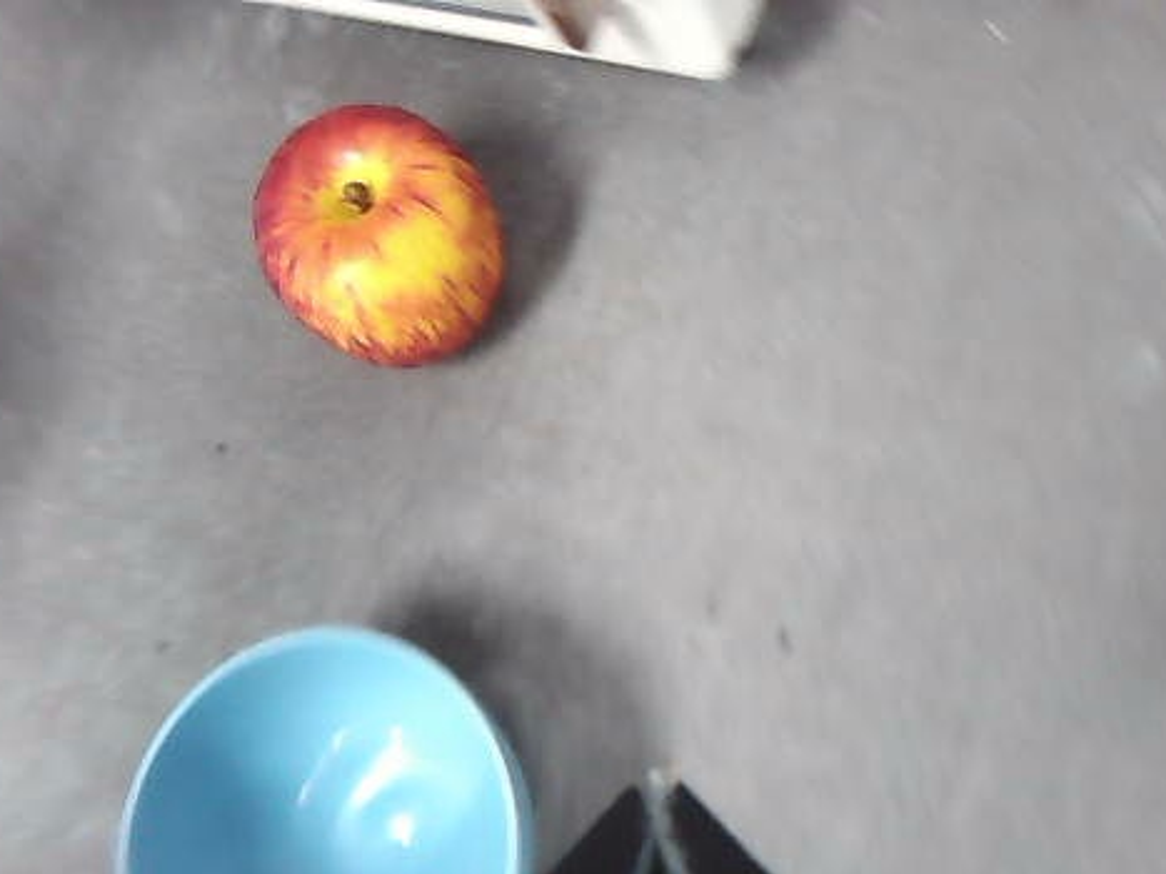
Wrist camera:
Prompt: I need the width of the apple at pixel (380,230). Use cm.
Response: 8.0 cm or so.

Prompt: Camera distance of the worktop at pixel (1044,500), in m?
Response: 0.325 m.

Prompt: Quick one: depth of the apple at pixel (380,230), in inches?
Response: I'd estimate 13.1 in.

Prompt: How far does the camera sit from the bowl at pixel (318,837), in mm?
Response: That's 367 mm.

